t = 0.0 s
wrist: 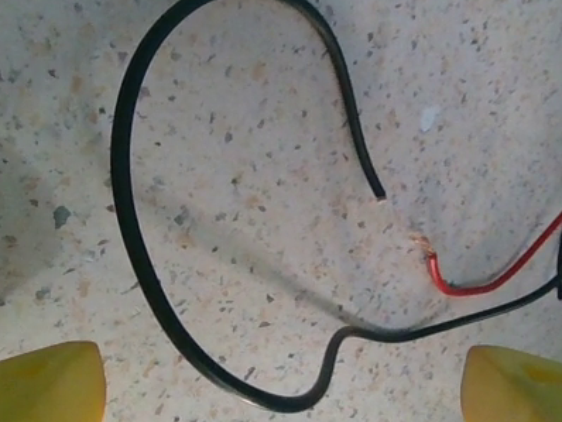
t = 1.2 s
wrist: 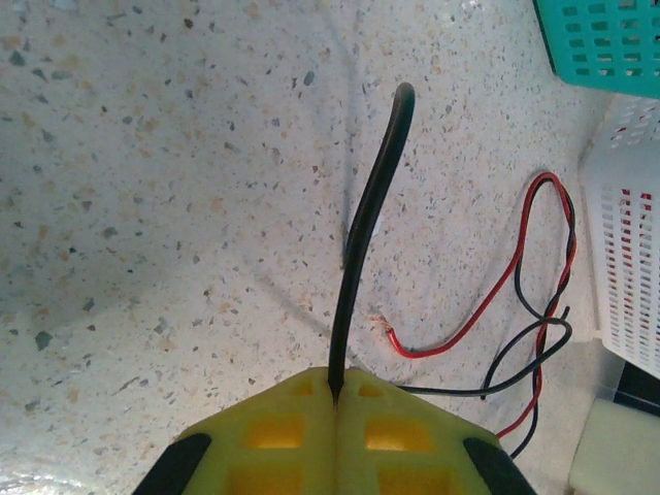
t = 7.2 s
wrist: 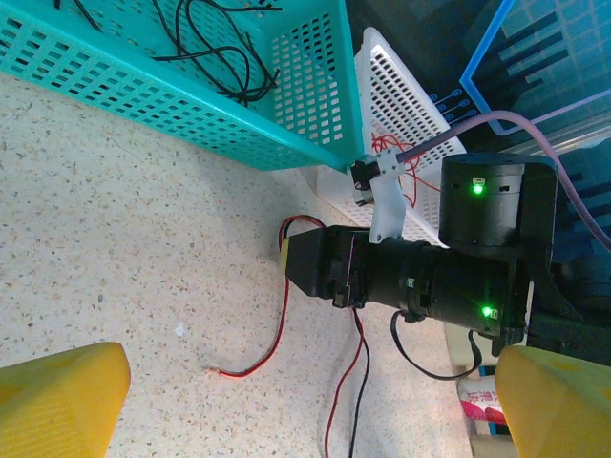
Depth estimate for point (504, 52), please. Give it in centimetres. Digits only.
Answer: 60.0
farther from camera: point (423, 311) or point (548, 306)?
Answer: point (423, 311)
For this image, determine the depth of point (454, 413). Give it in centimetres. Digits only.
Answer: 59.1
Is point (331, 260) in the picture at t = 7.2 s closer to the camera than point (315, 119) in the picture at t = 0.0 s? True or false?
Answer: false
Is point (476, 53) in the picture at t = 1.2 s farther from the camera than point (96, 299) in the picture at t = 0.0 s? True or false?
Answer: true
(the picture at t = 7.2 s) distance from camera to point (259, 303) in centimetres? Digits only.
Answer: 35.3
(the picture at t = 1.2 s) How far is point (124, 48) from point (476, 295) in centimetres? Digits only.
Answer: 21.3
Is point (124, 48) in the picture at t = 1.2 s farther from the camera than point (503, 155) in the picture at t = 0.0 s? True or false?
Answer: false
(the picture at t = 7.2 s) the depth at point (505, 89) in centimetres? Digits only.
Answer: 67.3
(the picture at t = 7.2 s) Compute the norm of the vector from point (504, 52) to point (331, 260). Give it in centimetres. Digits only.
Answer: 53.1
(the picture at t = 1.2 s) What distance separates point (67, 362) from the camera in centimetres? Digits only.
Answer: 9.7
